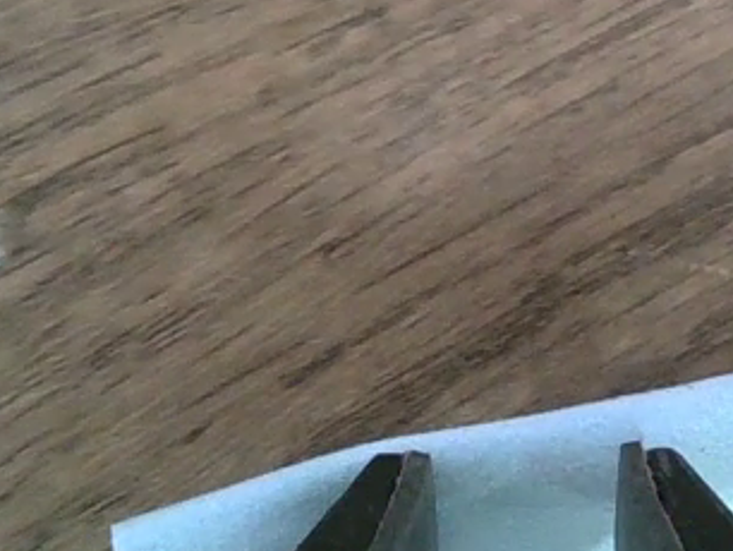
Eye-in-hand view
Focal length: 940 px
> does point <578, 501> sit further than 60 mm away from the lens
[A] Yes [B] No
[A] Yes
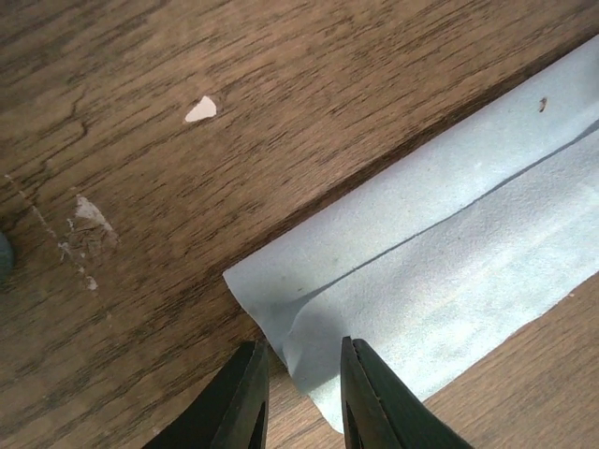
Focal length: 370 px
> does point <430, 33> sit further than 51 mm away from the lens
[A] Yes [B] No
[A] Yes
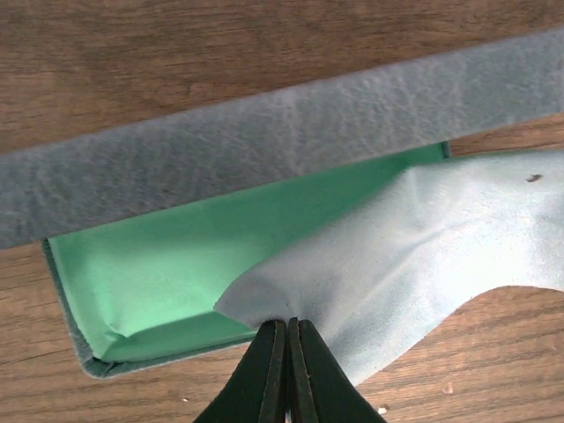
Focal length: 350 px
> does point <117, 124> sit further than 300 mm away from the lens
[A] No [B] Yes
[A] No
